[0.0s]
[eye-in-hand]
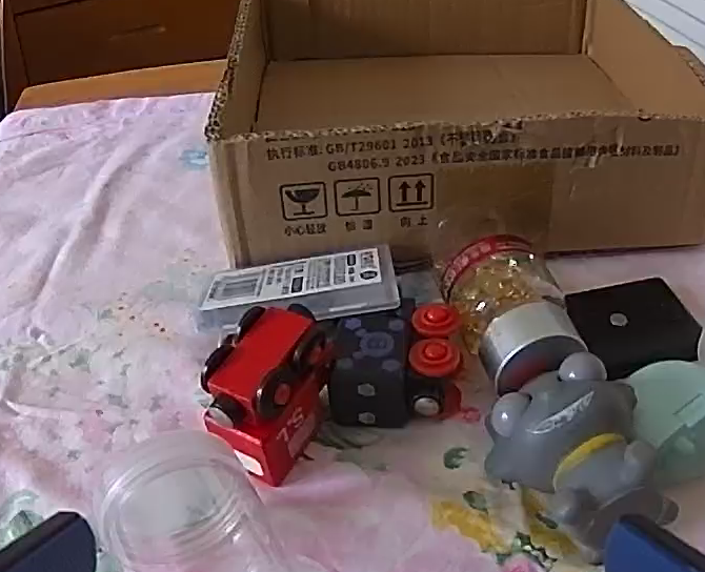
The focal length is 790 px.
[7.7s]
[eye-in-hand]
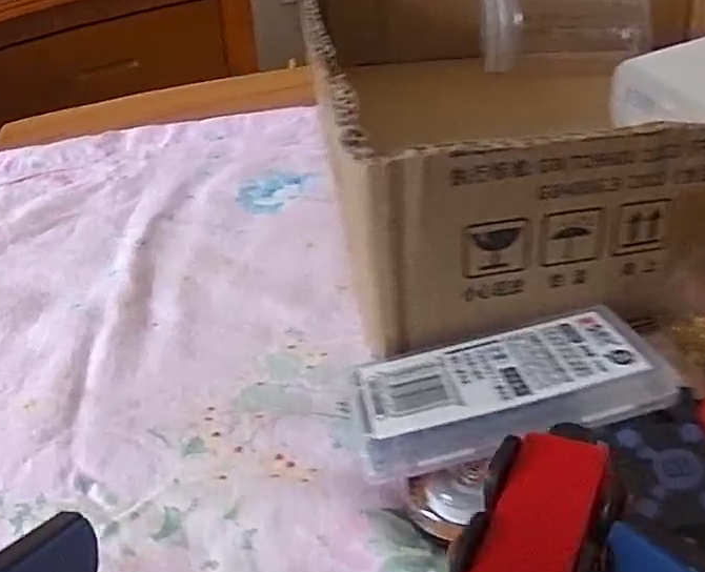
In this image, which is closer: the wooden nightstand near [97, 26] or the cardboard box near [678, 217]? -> Closer: the cardboard box
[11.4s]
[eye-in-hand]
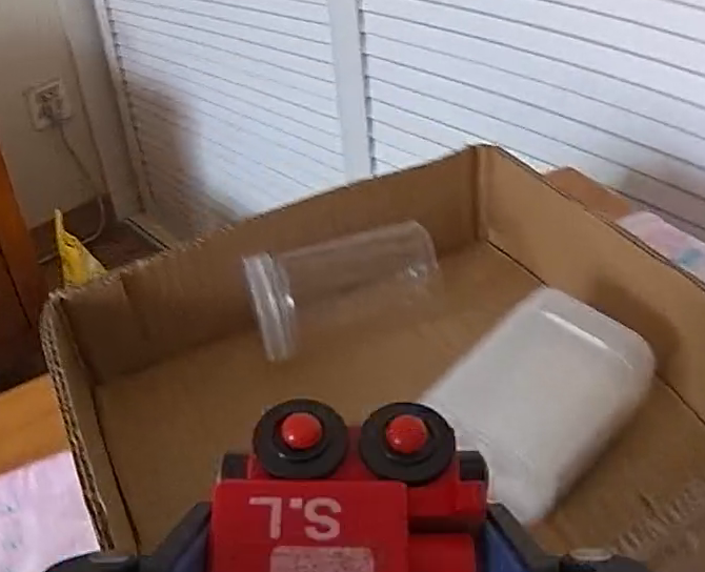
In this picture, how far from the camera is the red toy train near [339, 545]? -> I'd say 0.126 m.
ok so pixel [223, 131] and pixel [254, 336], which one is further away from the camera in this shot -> It would be pixel [223, 131].
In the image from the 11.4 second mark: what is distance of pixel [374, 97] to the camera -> The depth is 0.822 m.
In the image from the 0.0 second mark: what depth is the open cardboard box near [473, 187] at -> 0.351 m from the camera.
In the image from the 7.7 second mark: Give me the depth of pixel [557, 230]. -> Maybe 0.227 m.
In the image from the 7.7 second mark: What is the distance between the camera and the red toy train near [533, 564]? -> Somewhere near 0.141 m.
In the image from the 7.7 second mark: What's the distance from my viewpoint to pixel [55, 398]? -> Depth: 0.251 m.
